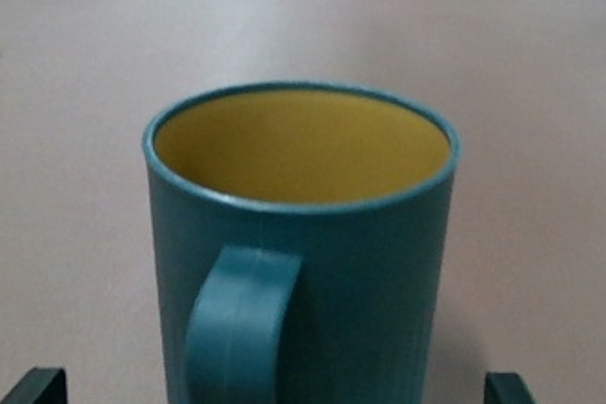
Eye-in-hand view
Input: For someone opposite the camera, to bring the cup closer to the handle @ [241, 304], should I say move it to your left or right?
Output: Right.
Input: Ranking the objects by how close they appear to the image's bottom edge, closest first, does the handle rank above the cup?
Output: Yes.
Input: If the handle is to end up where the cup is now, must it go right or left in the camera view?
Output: Right.
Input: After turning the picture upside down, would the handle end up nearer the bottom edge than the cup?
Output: No.
